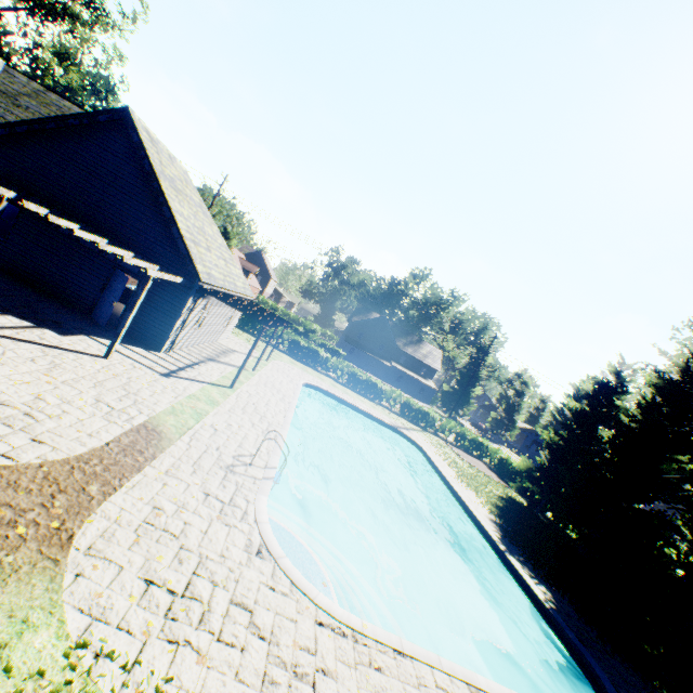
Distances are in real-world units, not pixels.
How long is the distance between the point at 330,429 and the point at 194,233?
1670 cm

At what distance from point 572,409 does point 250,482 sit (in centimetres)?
2346

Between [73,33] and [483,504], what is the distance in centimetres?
4567

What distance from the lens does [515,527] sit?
17.7m

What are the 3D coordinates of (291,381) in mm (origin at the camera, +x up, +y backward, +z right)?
(-2269, -22344, -3526)

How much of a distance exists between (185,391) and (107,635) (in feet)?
28.0

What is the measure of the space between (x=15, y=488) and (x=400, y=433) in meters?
23.5

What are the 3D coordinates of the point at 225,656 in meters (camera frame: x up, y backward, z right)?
(-4.09, -4.57, -1.59)

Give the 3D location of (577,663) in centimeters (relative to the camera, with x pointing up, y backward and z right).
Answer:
(-873, -955, 637)

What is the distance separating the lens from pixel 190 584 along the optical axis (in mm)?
5273

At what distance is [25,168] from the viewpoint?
13.4 m

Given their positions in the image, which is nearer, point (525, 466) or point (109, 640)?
point (109, 640)

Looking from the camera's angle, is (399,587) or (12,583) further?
(399,587)

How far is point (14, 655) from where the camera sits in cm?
352

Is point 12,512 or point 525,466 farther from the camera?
point 525,466

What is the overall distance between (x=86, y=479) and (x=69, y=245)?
463 inches

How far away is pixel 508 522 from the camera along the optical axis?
59.0 ft

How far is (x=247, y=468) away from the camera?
368 inches

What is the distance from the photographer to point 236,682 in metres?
4.35

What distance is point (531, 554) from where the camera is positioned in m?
15.0

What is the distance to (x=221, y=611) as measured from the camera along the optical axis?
5.13 meters

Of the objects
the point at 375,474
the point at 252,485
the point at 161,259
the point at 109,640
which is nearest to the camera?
the point at 109,640

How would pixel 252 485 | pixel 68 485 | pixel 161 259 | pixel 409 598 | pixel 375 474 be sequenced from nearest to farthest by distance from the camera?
pixel 68 485 < pixel 252 485 < pixel 409 598 < pixel 161 259 < pixel 375 474
